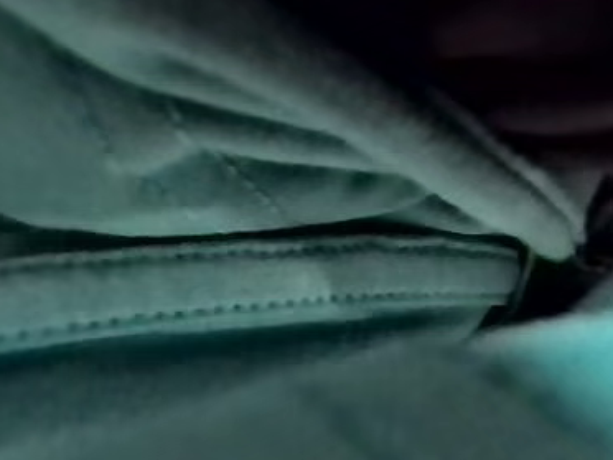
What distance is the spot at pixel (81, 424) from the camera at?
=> The spot at pixel (81, 424) sits about 0.066 m away.
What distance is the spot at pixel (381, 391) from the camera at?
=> The spot at pixel (381, 391) sits about 0.059 m away.
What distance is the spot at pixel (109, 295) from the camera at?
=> The spot at pixel (109, 295) sits about 0.072 m away.
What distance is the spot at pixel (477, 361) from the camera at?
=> The spot at pixel (477, 361) sits about 0.059 m away.
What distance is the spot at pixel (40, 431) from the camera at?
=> The spot at pixel (40, 431) sits about 0.065 m away.
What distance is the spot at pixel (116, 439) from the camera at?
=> The spot at pixel (116, 439) sits about 0.063 m away.
